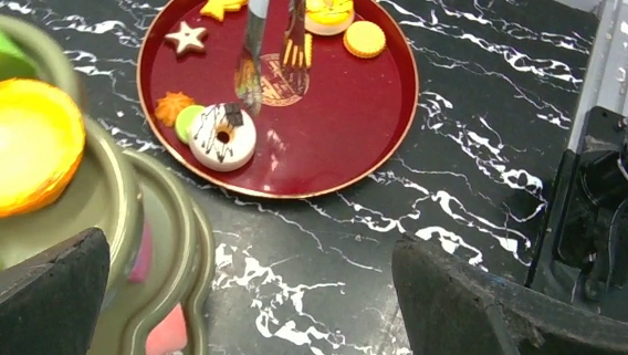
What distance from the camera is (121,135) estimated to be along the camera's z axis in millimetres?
483

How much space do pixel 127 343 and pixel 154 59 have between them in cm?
34.4

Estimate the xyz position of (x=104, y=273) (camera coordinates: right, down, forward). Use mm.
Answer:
(-63, 29, 138)

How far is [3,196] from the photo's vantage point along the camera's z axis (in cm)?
17.5

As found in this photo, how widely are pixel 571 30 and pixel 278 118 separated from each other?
1.305ft

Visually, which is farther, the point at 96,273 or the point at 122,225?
the point at 122,225

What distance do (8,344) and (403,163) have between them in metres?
0.47

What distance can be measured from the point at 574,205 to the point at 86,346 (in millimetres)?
515

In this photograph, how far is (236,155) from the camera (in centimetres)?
46.1

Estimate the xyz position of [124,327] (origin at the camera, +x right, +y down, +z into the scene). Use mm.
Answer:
(-118, 94, 285)

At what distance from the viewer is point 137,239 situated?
0.20m

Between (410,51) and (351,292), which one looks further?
(410,51)

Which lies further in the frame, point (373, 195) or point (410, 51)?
point (410, 51)

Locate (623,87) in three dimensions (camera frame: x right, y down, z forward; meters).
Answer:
(0.363, -0.106, 0.609)

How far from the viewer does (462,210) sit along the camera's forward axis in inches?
20.11

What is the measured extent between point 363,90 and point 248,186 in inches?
6.91

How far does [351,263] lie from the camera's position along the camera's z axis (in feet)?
1.54

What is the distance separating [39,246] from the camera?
191 millimetres

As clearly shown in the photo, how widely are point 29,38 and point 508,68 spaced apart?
1.737 feet

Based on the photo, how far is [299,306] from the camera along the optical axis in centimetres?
44.4

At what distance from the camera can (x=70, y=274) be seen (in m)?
0.11

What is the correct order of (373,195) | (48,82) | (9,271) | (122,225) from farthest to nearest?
1. (373,195)
2. (48,82)
3. (122,225)
4. (9,271)

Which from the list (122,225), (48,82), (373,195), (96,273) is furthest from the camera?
(373,195)
